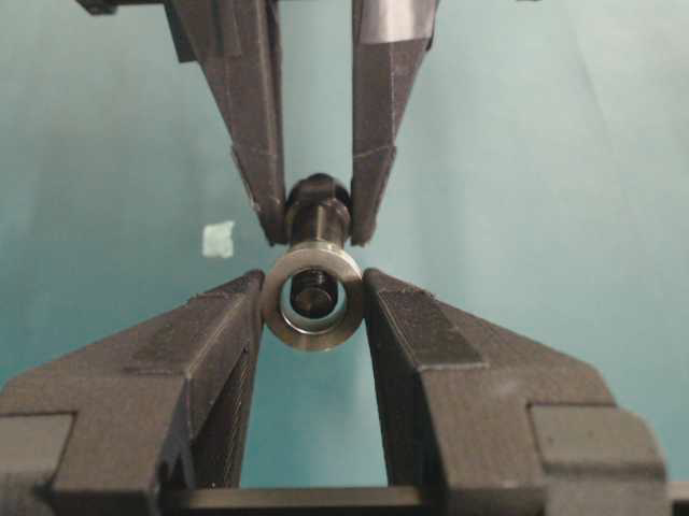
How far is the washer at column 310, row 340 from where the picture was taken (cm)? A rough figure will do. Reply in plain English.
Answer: The depth of the washer at column 310, row 340 is 16 cm.
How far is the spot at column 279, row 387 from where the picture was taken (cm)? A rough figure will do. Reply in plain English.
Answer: The depth of the spot at column 279, row 387 is 22 cm.
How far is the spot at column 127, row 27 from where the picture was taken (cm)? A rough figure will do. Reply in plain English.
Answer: The depth of the spot at column 127, row 27 is 27 cm.
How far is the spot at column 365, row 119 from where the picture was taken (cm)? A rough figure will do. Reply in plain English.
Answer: The depth of the spot at column 365, row 119 is 12 cm.
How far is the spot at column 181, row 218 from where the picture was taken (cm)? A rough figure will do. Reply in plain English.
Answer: The depth of the spot at column 181, row 218 is 23 cm.
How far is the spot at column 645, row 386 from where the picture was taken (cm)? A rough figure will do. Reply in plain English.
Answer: The depth of the spot at column 645, row 386 is 22 cm.
